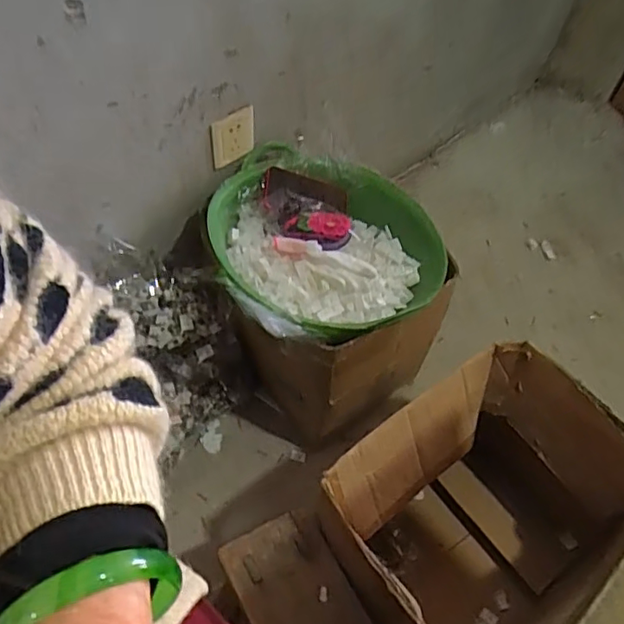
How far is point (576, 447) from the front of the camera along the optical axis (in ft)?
2.838

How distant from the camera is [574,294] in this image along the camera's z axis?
1374 mm

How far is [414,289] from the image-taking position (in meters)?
0.978

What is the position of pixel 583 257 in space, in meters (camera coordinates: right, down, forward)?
(0.664, -0.134, 1.407)

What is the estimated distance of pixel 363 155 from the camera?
1332 mm

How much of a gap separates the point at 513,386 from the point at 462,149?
0.904 m

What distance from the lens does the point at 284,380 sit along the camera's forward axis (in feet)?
3.182

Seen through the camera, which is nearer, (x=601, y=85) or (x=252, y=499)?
(x=252, y=499)

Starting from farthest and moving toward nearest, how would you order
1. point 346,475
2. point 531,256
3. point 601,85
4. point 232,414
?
point 601,85, point 531,256, point 232,414, point 346,475

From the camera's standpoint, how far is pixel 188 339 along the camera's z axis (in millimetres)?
930

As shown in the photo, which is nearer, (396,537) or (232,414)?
(396,537)

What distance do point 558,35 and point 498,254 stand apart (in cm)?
83.1

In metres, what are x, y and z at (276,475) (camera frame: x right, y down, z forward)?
(-0.063, 0.294, 1.036)

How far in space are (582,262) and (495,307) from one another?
0.250 meters

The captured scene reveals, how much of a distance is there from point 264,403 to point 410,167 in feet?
2.533

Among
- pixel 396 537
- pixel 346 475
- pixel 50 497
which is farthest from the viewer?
pixel 396 537

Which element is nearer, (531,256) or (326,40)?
(326,40)

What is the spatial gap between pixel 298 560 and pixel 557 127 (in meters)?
1.509

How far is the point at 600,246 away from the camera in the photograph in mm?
1435

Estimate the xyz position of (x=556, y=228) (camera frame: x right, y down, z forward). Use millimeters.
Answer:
(626, -214, 1477)

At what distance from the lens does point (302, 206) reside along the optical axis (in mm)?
969

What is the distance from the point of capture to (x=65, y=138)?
2.576ft

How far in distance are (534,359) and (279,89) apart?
65.9cm
